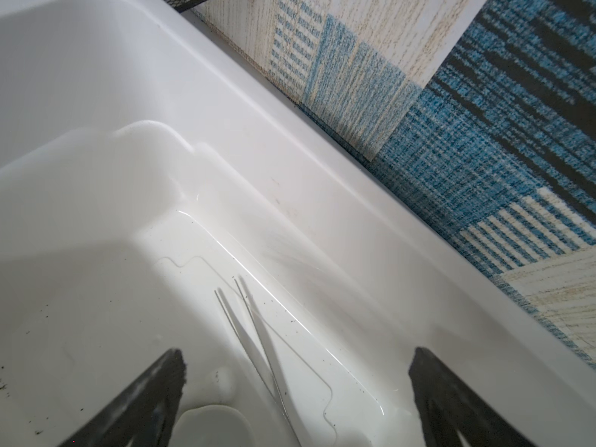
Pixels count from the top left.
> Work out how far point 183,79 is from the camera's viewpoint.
12.8 centimeters
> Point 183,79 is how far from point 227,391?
20.6 centimeters
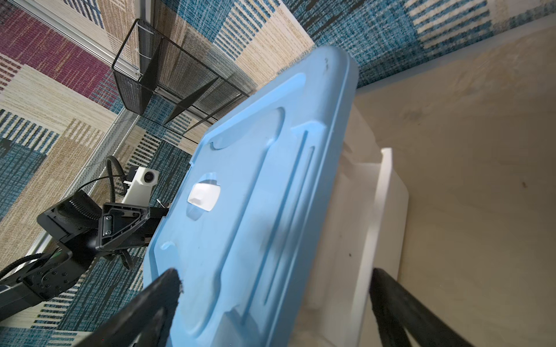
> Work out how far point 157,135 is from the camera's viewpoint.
79.5 centimeters
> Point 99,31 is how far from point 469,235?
97.1 centimeters
